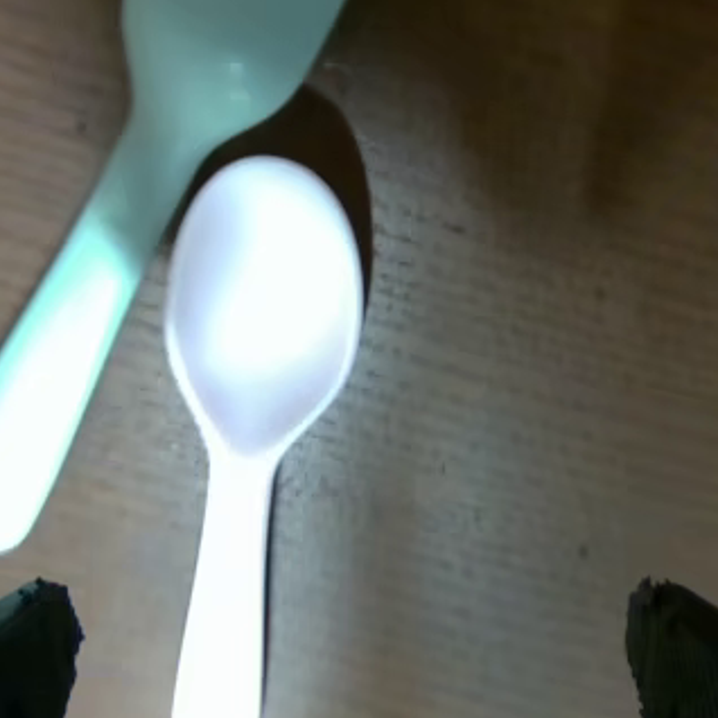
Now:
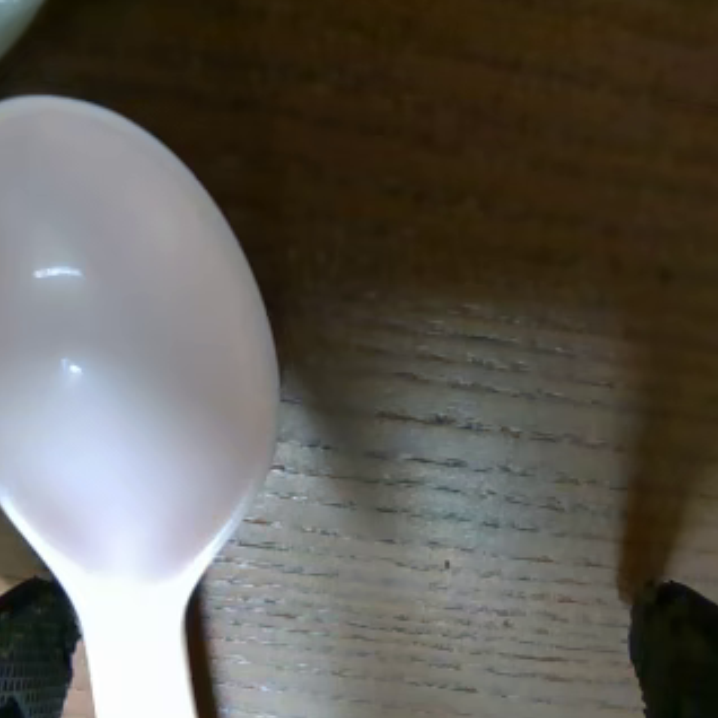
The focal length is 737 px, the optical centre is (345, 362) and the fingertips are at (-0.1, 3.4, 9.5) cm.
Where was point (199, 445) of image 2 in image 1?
[305, 363]
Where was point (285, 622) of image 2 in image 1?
[331, 496]
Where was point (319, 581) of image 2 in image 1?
[358, 469]
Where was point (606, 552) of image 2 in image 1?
[549, 474]
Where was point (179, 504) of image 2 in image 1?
[280, 401]
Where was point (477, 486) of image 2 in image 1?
[469, 416]
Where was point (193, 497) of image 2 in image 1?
[294, 395]
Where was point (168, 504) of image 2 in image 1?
[274, 400]
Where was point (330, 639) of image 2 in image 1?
[358, 514]
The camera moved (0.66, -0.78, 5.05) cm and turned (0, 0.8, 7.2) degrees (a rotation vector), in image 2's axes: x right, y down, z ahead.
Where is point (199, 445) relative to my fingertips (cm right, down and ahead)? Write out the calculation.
Same point in image 1: (305, 363)
Lens distortion: small
Corrected for the turn = (305, 363) rotated by (0, -0.8, -7.2) degrees = (295, 369)
Shift in x = 295 − 199 = 96 px
Pixels from centre = 295 − 345 = -50 px
Depth = (focal length × move right − pixels from centre × move ahead) / shift = (737 × 0.66 − (-50) × 5.05) / 96 = (486.42 − (-252.5)) / 96 = 738.92 / 96 = 7.7 cm
Right of the camera = (x − centre x) × depth / focal length = (199 − 345) × 7.7 / 737 = -1.5 cm
Down from the camera = (y − centre y) × depth / focal length = (445 − 362) × 7.7 / 737 = 0.9 cm
From the fingertips = (right, down, depth) − fingertips = (-1.5, 0.9, 7.7) − (-0.1, 3.4, 9.5) = (-1.4, -2.5, -1.8) cm
Would the fingertips close on that exact spot? no
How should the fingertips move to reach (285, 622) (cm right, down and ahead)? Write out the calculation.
Same point in image 1: (331, 496)
Lens distortion: small
Corrected for the turn = (331, 496) rotated by (0, -0.8, -7.2) degrees = (338, 497)
Shift in y = 497 − 622 = -125 px
Pixels from centre = 497 − 362 = 135 px
Depth = (focal length × move down − pixels from centre × move ahead) / shift = (737 × (-0.78) − 135 × 5.05) / (-125) = (-574.86 − 681.75) / (-125) = -1256.61 / (-125) = 10.1 cm
Right of the camera = (x − centre x) × depth / focal length = (285 − 345) × 10.1 / 737 = -0.8 cm
Down from the camera = (y − centre y) × depth / focal length = (622 − 362) × 10.1 / 737 = 3.6 cm
From the fingertips = (right, down, depth) − fingertips = (-0.8, 3.6, 10.1) − (-0.1, 3.4, 9.5) = (-0.7, 0.2, 0.6) cm
Would the fingertips close on that exact spot? yes
